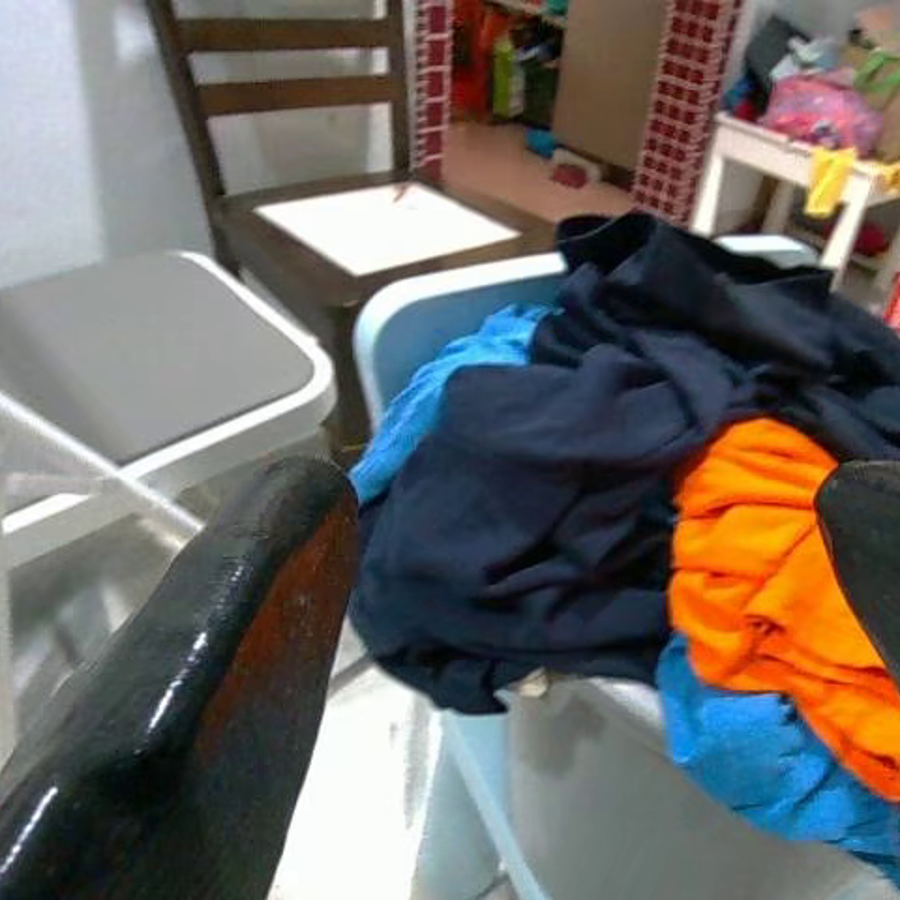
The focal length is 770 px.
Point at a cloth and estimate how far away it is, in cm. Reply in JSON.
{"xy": [743, 745], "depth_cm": 28.7}
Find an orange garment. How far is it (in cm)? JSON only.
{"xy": [760, 608], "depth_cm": 29.0}
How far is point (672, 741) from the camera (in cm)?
30.3
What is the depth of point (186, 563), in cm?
7.2
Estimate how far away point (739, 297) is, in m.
0.409
